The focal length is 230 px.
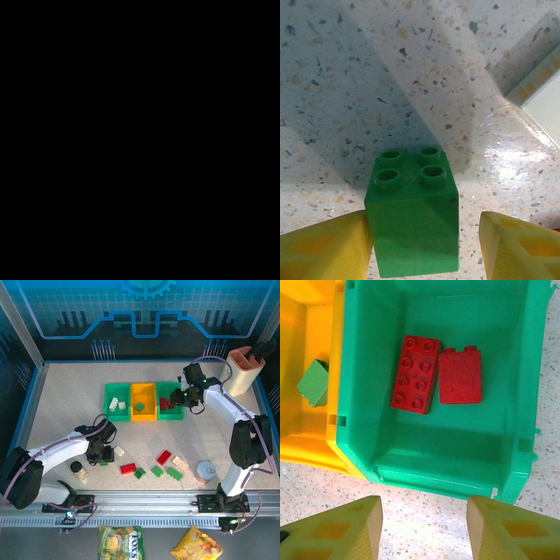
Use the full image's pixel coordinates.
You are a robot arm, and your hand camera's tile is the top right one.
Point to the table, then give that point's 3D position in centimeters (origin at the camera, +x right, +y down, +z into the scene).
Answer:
[324,87], at (-3.8, -2.1, 9.0)

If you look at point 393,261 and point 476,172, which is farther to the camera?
point 476,172

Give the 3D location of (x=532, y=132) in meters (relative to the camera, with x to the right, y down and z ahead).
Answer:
(0.051, -0.004, 0.102)

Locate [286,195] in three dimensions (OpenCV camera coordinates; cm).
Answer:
(-6.4, 2.7, 10.9)

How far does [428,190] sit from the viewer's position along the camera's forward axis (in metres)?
0.079

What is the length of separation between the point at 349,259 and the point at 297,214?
0.063 metres

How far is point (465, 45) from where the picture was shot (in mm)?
86

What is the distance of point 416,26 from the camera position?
8.3 centimetres

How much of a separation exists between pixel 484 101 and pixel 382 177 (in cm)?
5.2

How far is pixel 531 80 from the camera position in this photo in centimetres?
8.6

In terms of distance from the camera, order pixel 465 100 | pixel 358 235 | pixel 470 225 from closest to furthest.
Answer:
pixel 358 235 < pixel 465 100 < pixel 470 225

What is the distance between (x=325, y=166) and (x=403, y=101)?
0.156 feet

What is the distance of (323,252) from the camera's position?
6.1 cm

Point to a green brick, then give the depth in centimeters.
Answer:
[411,227], 8.0 centimeters

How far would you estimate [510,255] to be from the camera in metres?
0.061

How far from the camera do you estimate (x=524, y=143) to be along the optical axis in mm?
104

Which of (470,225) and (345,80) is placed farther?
(470,225)

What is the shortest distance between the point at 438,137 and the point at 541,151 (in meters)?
0.050

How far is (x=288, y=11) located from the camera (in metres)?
0.080
